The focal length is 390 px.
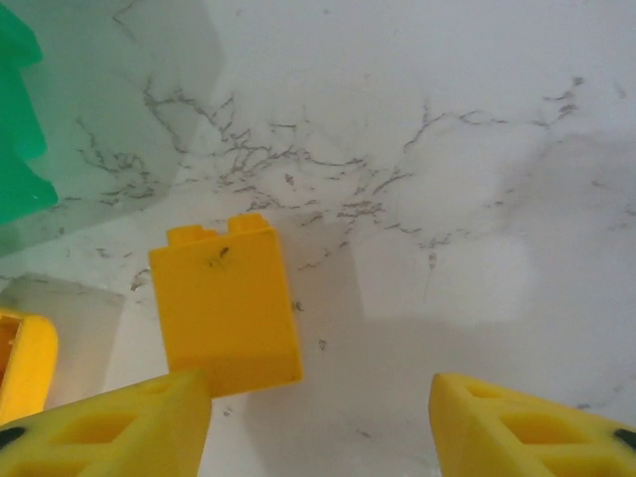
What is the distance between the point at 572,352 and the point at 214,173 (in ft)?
0.434

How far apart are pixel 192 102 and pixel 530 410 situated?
125 mm

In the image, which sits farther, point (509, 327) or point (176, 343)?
point (509, 327)

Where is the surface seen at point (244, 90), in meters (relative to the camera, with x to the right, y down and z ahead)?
(-0.024, -0.050, 0.129)

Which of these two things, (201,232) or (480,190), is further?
(480,190)

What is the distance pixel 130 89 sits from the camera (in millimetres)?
128

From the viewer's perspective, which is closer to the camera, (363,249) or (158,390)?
(158,390)

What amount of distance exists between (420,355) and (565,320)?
0.050 metres

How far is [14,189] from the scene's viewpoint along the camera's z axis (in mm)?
91

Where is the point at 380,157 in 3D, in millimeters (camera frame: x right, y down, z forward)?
(21, -28, 130)

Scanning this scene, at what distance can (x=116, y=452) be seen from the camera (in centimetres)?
5.7

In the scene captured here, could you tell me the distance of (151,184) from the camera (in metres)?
0.127

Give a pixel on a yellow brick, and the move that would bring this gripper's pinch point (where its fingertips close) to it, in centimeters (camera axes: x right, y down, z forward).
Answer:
(227, 303), offset (-2.2, -2.1, 0.0)

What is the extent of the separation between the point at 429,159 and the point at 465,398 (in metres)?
0.081

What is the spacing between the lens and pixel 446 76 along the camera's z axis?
13.2cm

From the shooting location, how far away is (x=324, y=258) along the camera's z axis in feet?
0.418

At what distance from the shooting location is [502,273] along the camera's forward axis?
129 millimetres

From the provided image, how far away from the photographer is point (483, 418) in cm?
6.7
